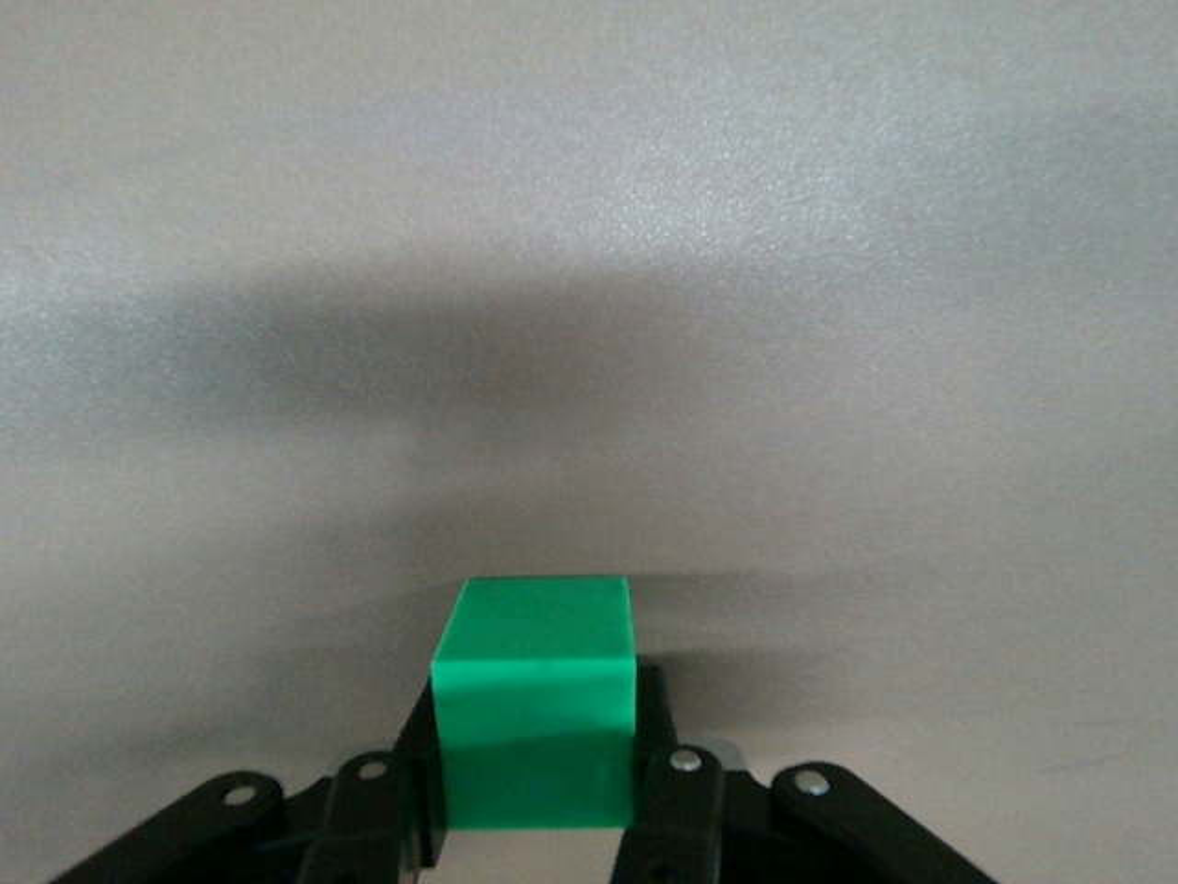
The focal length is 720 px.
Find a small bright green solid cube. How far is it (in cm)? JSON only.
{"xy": [534, 676], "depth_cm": 12.2}
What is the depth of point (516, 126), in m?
0.129
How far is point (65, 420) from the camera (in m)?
0.142
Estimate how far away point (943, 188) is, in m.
0.131
